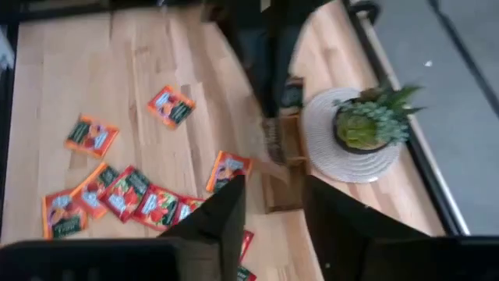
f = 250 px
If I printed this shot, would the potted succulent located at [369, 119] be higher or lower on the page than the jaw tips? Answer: higher
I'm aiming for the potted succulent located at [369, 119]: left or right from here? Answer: right
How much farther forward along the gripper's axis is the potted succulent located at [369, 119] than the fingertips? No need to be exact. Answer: 29cm
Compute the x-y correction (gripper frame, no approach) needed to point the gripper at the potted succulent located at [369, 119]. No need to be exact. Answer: right by 17cm; down by 5cm
